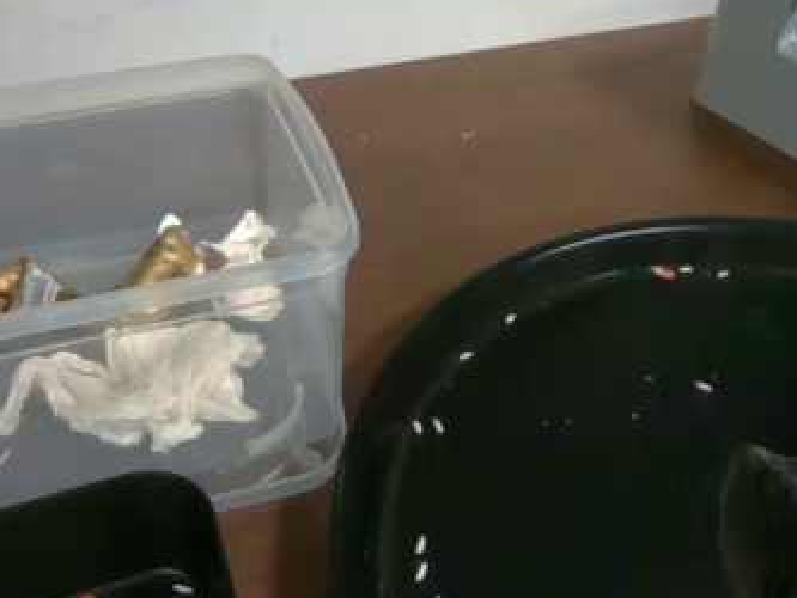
how far is the hand from the white tissue at <166, 383> at the finger tips
=> 188 mm.
